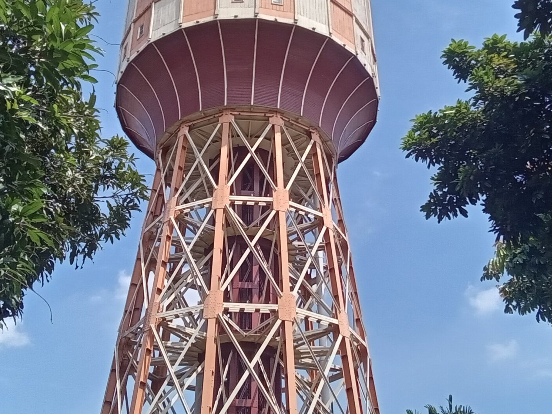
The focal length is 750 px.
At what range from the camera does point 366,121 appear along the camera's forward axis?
20.5 meters

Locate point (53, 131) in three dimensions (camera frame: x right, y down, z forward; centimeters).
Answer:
(-272, -92, 901)

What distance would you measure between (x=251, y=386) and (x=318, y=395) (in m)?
2.52

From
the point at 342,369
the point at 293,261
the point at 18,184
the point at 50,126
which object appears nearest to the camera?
the point at 18,184

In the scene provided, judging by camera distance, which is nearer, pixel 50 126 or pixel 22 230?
pixel 22 230

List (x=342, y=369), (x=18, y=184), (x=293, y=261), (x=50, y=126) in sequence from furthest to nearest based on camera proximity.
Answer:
(x=293, y=261)
(x=342, y=369)
(x=50, y=126)
(x=18, y=184)

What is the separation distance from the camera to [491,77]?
11.9 m

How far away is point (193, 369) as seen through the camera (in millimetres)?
16754

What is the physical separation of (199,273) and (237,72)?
5.06m

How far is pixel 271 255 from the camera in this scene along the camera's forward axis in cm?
1778

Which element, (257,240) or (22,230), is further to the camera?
(257,240)

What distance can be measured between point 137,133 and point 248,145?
4.48 meters

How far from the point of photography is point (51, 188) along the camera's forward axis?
10214 mm

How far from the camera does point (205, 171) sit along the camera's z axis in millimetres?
17516

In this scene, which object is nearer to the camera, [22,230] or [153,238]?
[22,230]

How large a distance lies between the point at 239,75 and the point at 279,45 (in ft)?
3.93

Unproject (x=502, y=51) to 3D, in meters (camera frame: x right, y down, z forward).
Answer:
(3.96, -2.72, 13.20)

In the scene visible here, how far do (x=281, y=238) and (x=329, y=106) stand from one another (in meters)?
4.24

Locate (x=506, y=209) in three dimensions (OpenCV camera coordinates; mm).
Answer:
(3138, 29, 10280)

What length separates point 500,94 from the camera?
36.5 feet

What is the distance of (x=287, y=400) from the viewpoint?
1459cm

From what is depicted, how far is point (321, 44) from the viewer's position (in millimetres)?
17925

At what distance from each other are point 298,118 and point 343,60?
182 cm
